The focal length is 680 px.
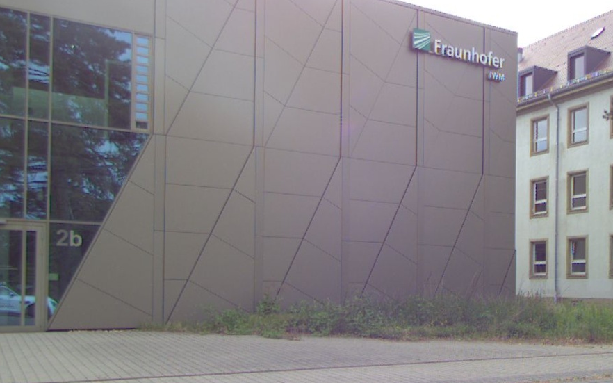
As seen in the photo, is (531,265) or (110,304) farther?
(531,265)

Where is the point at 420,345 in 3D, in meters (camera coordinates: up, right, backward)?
(-3.18, 2.46, -14.35)

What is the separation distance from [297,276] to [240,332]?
4.13m

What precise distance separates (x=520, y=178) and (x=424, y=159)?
65.5ft

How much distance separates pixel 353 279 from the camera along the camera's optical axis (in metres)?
20.7

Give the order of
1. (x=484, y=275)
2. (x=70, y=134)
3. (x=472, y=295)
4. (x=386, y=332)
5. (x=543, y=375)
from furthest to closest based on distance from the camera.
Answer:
(x=70, y=134) > (x=484, y=275) > (x=472, y=295) > (x=386, y=332) > (x=543, y=375)

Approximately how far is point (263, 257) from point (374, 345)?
623cm

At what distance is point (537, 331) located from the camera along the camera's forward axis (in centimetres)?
1711

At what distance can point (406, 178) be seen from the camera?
71.7 feet

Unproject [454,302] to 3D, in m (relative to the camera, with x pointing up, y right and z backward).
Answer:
(-3.01, 4.25, -19.06)

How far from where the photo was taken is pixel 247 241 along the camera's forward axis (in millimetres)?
19347

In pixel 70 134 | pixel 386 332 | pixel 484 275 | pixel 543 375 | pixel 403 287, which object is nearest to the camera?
pixel 543 375

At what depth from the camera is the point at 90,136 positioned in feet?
124

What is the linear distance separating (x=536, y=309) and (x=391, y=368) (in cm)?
865

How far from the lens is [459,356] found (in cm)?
1276

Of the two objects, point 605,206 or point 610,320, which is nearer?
point 610,320

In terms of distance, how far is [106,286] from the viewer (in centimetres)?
1769

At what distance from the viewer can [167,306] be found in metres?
18.3

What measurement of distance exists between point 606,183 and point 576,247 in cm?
485

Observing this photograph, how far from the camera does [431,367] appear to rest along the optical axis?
11.3 m

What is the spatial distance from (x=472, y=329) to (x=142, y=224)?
891cm

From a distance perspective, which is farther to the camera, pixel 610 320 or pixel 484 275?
pixel 484 275

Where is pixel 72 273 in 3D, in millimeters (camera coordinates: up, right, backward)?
(-1971, -5699, -17425)
